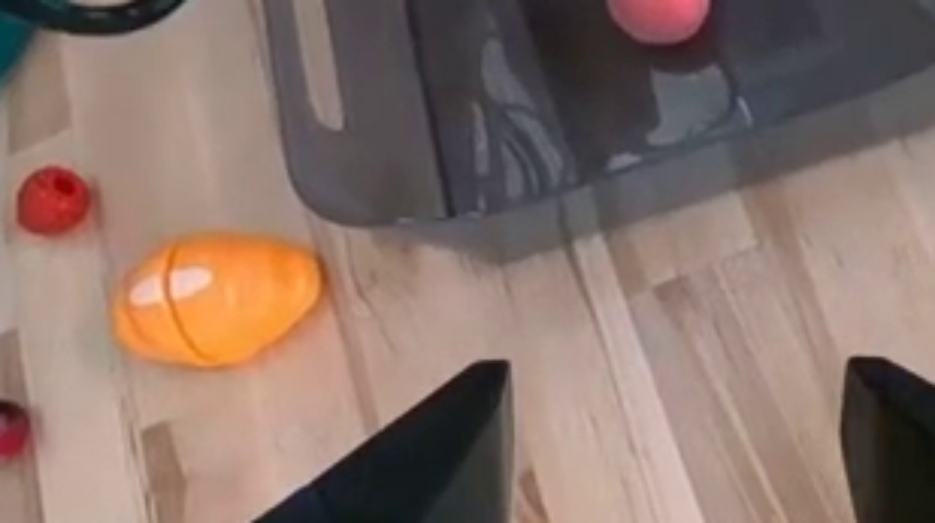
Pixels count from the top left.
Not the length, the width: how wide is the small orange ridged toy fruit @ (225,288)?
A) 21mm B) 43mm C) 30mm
B
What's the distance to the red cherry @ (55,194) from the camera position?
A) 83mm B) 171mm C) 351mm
C
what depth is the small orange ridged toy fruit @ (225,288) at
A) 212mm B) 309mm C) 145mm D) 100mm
B
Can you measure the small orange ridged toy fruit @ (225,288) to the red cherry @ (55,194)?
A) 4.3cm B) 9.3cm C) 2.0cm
B
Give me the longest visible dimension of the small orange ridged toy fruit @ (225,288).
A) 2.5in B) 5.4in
A
